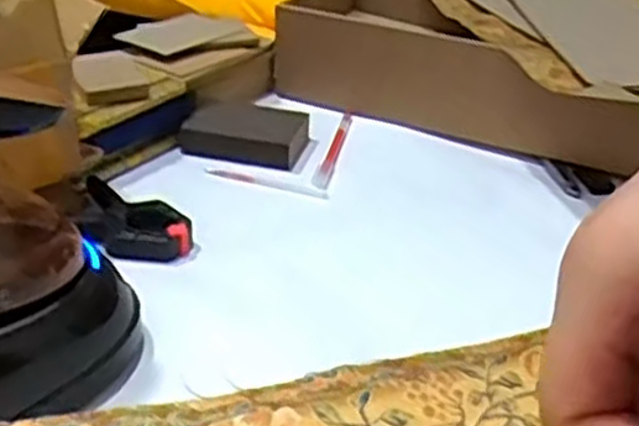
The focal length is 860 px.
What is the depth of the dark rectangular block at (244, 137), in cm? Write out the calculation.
Edges: (182, 123), (307, 145)
True size ≈ 11.1 cm
Size in pixels = √((307 - 182)² + (145 - 123)²) = 127 px
Depth = focal length · true size / size in pixels = 860 · 11.1 / 127 = 75.2 cm
